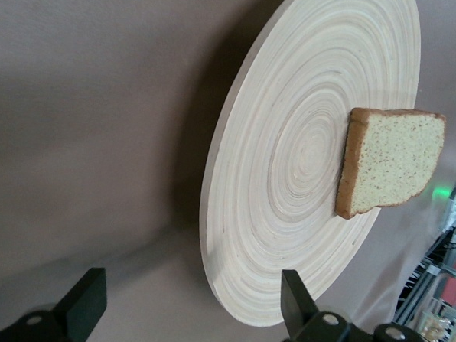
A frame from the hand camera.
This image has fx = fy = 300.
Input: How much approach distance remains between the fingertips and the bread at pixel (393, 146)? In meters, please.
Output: Still 0.145 m.
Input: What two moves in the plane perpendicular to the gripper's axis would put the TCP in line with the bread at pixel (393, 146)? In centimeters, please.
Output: It's 19.5 cm right and 6.7 cm up.
